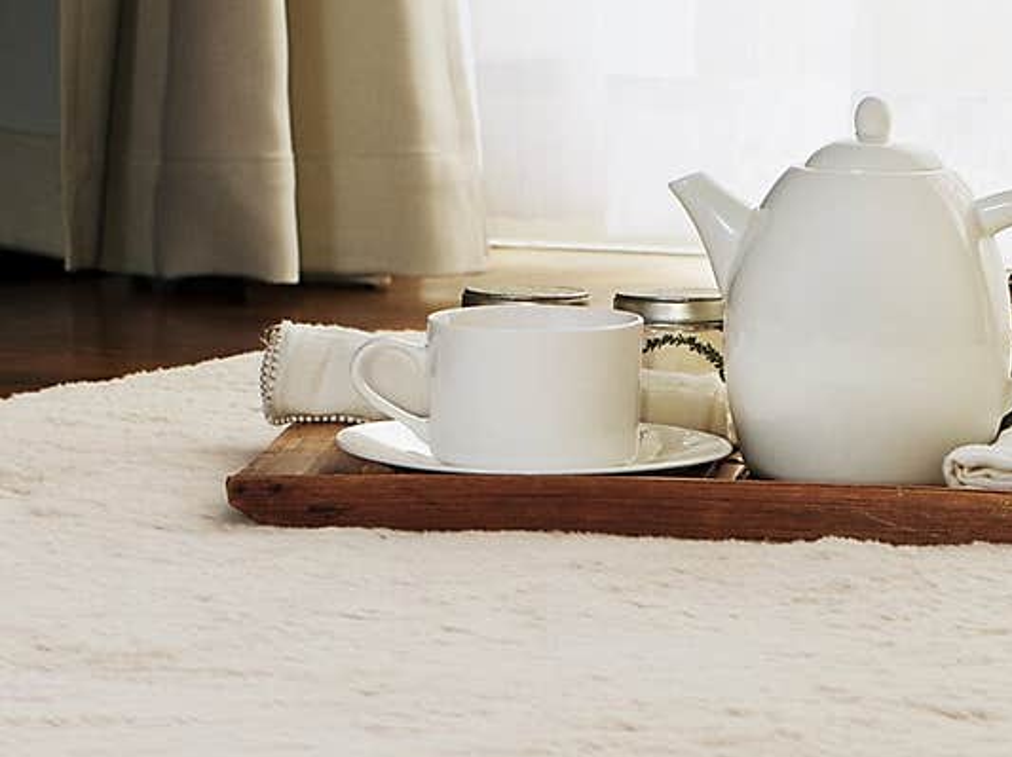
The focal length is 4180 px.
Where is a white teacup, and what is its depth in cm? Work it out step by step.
Pixel: (515, 386)
Opposite edges: (356, 376), (637, 395)
Apparent size = sqrt((637 - 356)^2 + (395 - 376)^2) = 282 px
True size: about 10.6 cm
Distance = focal length * true size / apparent size = 4180 * 10.6 / 282 = 157.1 cm
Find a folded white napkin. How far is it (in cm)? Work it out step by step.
Pixel: (333, 382)
Opposite edges: (262, 365), (730, 403)
Apparent size = sqrt((730 - 262)^2 + (403 - 365)^2) = 470 px
True size: about 18.7 cm
Distance = focal length * true size / apparent size = 4180 * 18.7 / 470 = 166.3 cm
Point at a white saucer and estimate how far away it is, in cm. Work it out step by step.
Pixel: (424, 461)
Opposite edges: (337, 443), (730, 452)
Apparent size = sqrt((730 - 337)^2 + (452 - 443)^2) = 393 px
True size: about 15.2 cm
Distance = focal length * true size / apparent size = 4180 * 15.2 / 393 = 161.7 cm
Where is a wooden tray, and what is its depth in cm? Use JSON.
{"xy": [735, 503], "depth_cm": 155.8}
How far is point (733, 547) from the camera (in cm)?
155.3
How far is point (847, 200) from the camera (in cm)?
154.1
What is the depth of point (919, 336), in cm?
154.9
